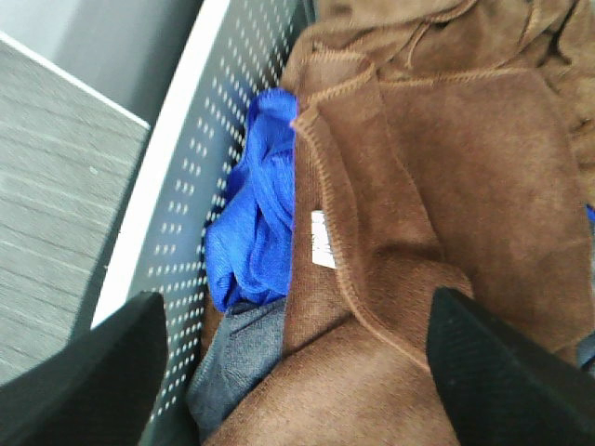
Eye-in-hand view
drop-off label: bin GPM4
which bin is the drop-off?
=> bin GPM4
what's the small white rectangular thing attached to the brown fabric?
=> a fabric tag
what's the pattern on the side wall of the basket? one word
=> perforated
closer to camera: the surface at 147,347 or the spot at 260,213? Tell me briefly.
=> The surface at 147,347, by the look of it.
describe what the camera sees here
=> A light grey basket with small holes in its side holds crumpled brown, blue and dark grey cloths, with two dark gripper tips at the bottom of the view.
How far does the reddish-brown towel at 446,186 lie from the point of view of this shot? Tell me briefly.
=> 25.8 cm, roughly.
